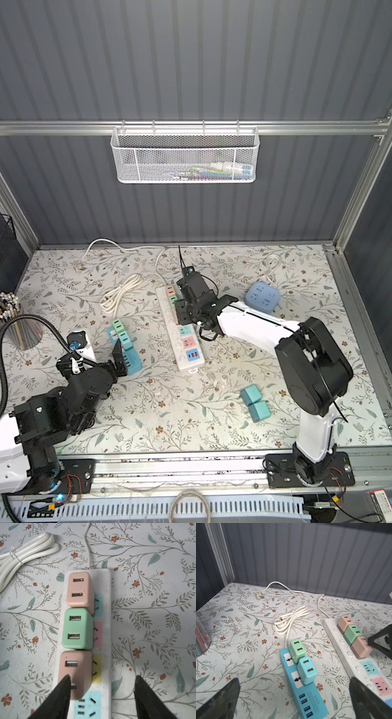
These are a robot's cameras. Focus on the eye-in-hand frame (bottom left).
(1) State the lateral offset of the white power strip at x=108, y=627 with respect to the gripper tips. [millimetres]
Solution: right by 10 mm
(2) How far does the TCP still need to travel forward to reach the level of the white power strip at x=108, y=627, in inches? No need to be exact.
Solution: 3 in
